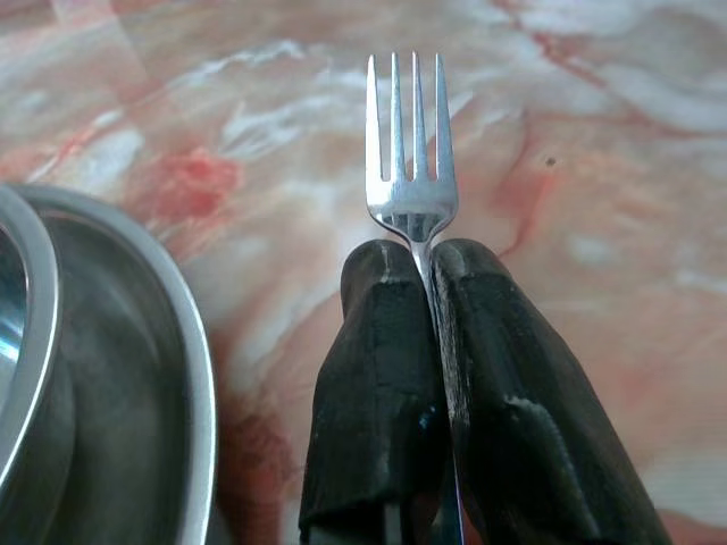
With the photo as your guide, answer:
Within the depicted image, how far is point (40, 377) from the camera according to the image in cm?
7.6

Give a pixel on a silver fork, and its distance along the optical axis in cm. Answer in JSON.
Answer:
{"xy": [410, 198], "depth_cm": 13.3}

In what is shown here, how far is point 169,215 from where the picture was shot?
176 mm

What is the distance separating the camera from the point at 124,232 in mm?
132

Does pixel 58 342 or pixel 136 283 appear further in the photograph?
pixel 136 283

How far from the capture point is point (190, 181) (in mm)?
188

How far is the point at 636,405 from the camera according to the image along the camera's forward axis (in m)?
0.109

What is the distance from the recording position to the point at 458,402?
0.065m

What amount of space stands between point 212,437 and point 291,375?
35 millimetres

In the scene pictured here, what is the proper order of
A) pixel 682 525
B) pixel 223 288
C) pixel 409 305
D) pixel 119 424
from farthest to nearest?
pixel 223 288 → pixel 119 424 → pixel 682 525 → pixel 409 305

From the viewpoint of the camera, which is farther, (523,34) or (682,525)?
(523,34)

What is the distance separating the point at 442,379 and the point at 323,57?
0.705 feet

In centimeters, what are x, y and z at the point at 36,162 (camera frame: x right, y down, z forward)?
(-15.2, -5.1, 21.4)

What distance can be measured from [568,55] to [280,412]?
197 mm

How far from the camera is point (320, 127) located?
0.197 meters

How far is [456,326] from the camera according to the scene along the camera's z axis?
6.9cm

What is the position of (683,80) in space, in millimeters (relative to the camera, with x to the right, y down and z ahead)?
(130, -77, 182)

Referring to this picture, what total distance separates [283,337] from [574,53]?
0.183 m
